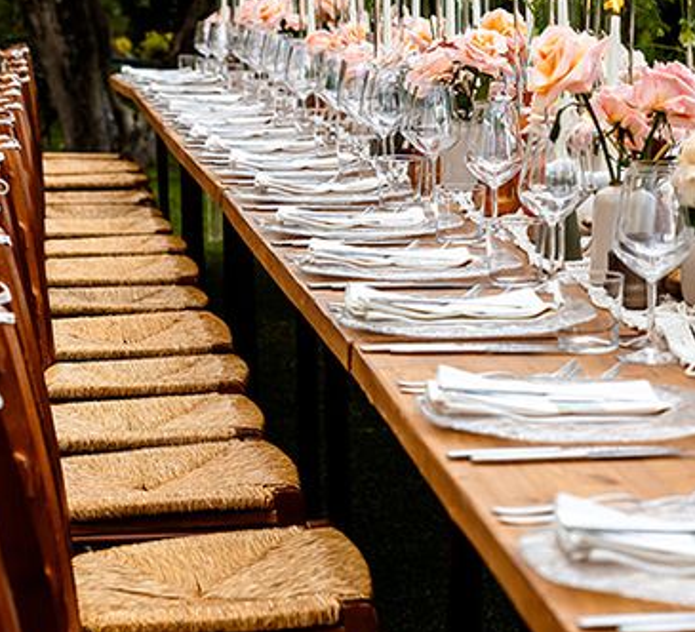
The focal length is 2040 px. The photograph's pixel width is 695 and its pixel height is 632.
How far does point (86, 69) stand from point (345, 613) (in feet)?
34.1

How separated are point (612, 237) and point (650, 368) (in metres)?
0.62

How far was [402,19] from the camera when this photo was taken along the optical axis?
5.39m

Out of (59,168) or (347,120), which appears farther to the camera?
(59,168)

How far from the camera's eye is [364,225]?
3.90 meters

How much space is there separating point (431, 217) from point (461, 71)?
0.42 metres

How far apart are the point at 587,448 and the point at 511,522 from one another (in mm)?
301

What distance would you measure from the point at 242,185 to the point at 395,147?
0.37m

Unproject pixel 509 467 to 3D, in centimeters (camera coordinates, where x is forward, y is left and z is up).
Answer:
(220, -17, -16)

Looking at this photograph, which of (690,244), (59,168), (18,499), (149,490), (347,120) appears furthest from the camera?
(59,168)

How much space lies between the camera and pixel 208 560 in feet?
10.2

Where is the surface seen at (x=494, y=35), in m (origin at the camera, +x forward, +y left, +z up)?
(4.13, -0.30, 0.57)

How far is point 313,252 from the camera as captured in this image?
3.61 m

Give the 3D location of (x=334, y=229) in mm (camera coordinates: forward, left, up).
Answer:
(3901, 25, 165)

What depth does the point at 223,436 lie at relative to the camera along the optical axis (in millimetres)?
3892

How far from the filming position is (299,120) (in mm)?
6027

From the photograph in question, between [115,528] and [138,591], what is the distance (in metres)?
0.54

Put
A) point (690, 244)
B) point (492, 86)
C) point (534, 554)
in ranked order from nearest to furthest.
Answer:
point (534, 554), point (690, 244), point (492, 86)

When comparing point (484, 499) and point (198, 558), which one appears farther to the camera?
point (198, 558)

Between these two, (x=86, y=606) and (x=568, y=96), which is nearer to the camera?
(x=86, y=606)

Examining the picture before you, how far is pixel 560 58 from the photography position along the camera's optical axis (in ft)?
11.0

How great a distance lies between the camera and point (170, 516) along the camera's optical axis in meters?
3.48

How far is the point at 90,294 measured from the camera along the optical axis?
17.9ft
